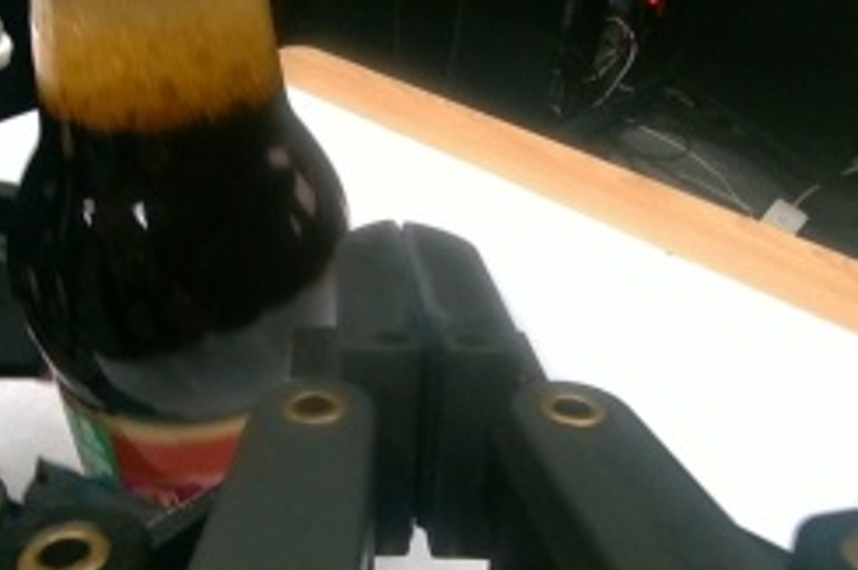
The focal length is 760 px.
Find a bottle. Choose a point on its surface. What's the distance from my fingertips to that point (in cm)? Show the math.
Where the fingertips would meet: at (398, 309), depth ≈ 11.2 cm
Bottle: at (176, 236), depth ≈ 12.0 cm
Ahead = object depth - fingertip depth = 12.0 - 11.2 = 0.8 cm
Right of the fingertips ≈ -3.4 cm
Down from the fingertips ≈ -1.1 cm
Straight-line distance = √(ahead² + right² + down²) = √(0.8² + (-3.4)² + (-1.1)²) = 3.7 cm
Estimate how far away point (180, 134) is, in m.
0.12
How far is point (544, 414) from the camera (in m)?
0.07
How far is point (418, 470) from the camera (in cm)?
8.4
